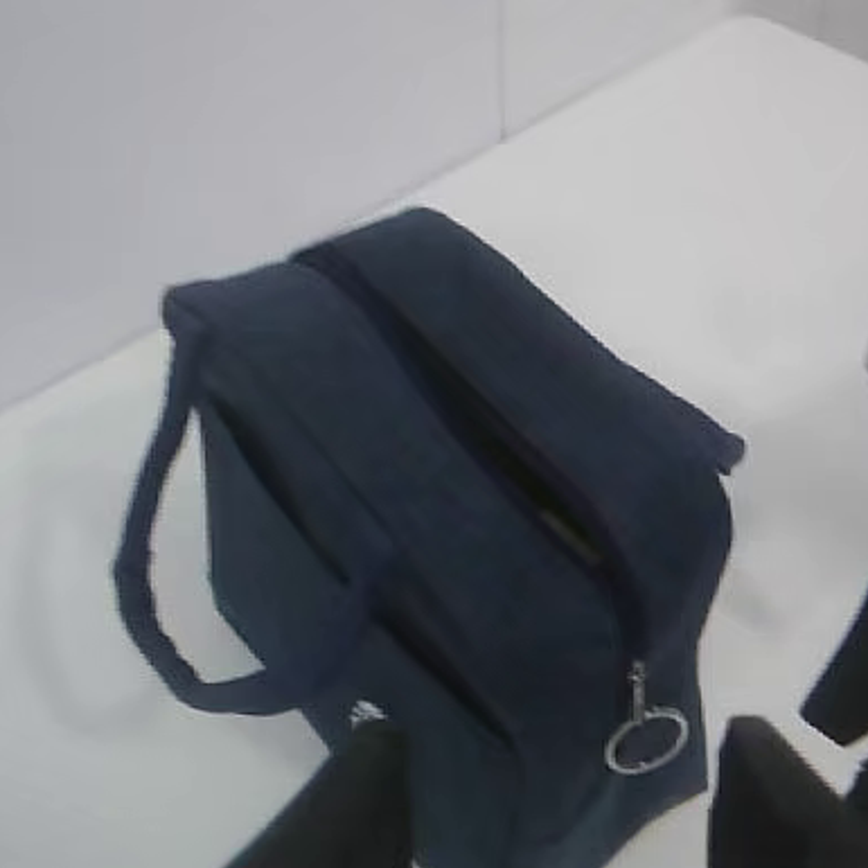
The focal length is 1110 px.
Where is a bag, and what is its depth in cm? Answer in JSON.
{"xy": [470, 517], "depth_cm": 31.9}
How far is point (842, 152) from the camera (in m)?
0.767
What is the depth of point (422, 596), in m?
0.311
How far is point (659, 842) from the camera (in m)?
0.454
